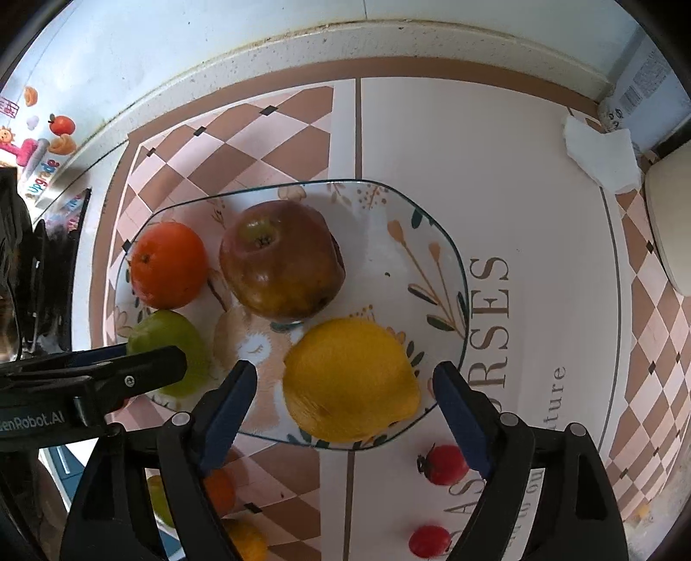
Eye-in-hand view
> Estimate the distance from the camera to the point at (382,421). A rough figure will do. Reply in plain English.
About 102 millimetres from the camera.
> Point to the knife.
I can't see the knife here.
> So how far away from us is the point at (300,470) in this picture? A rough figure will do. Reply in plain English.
The point at (300,470) sits about 164 millimetres away.
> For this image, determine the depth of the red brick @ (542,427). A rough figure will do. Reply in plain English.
The camera can't see the red brick from here.
